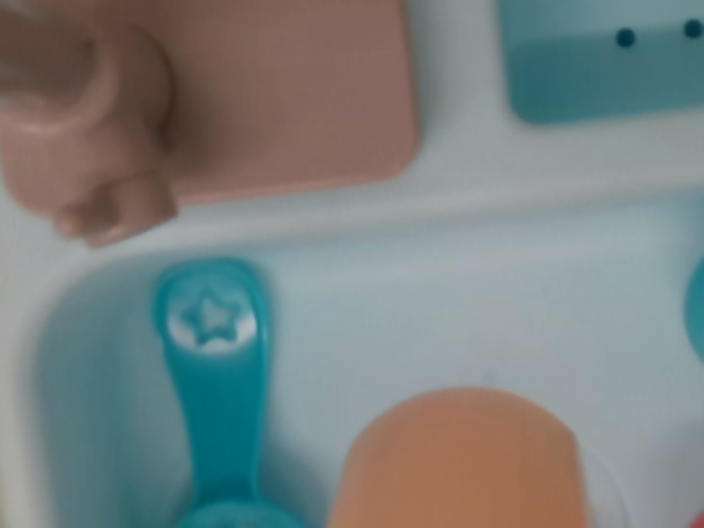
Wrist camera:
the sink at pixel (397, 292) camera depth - 357 millimeters.
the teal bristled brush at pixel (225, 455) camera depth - 353 millimeters.
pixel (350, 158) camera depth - 281 millimeters.
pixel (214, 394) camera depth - 355 millimeters.
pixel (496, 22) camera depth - 293 millimeters.
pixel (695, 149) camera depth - 289 millimeters.
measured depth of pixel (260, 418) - 352 millimeters.
